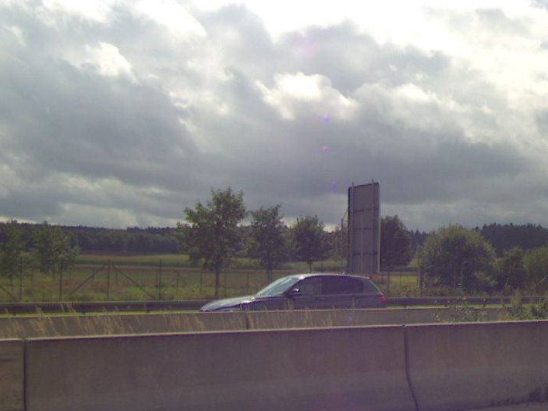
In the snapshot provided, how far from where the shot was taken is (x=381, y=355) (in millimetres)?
7292

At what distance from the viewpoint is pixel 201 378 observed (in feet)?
21.3

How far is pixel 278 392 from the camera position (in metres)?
6.66

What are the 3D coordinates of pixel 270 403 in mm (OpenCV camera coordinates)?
(-22, 1668, 6626)

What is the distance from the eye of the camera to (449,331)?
7633 mm

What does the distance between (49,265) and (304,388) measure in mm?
46586

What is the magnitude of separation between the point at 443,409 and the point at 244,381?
1985 millimetres

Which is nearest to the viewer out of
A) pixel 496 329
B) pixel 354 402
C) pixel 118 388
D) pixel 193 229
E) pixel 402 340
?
pixel 118 388

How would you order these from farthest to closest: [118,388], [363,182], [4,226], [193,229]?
[193,229], [4,226], [363,182], [118,388]

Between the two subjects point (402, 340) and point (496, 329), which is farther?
point (496, 329)

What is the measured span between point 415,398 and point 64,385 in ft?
10.5

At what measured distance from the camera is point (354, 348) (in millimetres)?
7125

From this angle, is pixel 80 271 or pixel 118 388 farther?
pixel 80 271

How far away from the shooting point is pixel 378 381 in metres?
7.13

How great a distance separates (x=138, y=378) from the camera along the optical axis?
627 centimetres

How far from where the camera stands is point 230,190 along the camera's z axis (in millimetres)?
57422

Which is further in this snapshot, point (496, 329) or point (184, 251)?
point (184, 251)

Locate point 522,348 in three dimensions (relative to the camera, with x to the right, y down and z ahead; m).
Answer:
(2.73, 1.50, 8.07)

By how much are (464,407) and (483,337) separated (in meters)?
0.92

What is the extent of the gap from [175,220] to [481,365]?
50553 mm

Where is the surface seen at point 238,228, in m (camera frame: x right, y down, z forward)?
(-2.56, 1.65, 56.76)

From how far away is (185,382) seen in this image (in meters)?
6.39

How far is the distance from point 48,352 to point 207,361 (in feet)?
4.26
